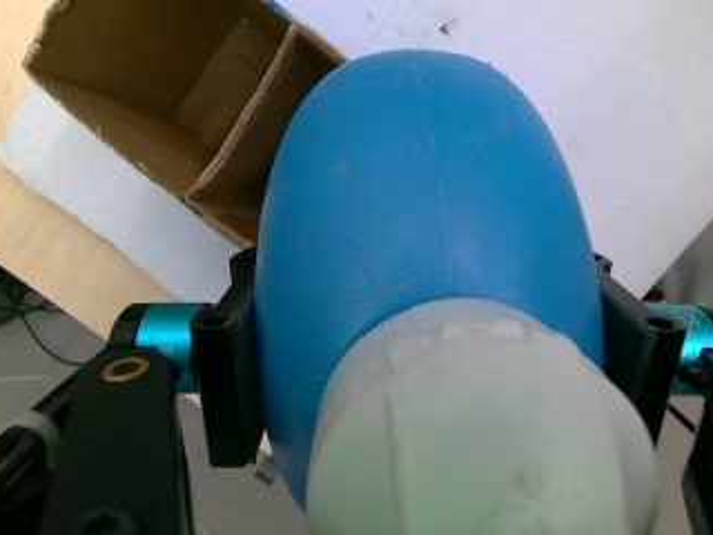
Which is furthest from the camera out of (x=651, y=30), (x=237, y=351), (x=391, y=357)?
(x=651, y=30)

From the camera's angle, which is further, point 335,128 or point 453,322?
point 335,128

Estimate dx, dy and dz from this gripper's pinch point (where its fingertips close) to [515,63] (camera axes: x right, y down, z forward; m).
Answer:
(0.108, -0.162, 0.250)

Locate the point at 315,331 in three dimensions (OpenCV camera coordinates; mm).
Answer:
(-7, 11, 82)

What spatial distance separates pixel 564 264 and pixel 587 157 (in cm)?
32.9

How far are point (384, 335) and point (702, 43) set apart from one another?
1.367 feet

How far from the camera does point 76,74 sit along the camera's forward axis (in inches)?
10.45

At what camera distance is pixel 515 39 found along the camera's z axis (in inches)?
14.14

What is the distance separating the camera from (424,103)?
0.295 feet

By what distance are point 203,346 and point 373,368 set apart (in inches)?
1.38

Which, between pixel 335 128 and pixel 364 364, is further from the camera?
pixel 335 128

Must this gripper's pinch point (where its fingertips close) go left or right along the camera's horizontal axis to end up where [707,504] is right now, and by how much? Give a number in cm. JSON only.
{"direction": "right", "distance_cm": 3.9}

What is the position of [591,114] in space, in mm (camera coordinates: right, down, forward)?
(181, -117, 364)

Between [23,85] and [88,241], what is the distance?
5.31 inches

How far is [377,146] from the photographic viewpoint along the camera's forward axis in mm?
86

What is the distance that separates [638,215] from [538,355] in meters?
0.375

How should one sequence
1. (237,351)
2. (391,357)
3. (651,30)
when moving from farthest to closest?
(651,30) → (237,351) → (391,357)

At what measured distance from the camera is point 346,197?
0.084 metres

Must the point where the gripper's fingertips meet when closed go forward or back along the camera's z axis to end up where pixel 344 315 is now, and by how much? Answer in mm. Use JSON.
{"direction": "back", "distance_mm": 32}

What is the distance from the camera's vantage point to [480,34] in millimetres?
361

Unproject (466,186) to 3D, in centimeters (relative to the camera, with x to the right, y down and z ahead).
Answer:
(1.9, -1.4, 8.2)

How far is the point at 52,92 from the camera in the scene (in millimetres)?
234

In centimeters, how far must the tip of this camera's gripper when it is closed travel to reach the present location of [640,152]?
34.0

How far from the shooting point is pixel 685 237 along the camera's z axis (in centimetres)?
37.2

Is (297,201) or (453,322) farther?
(297,201)

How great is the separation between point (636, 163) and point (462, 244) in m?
0.358

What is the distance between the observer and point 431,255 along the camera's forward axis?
0.259 feet
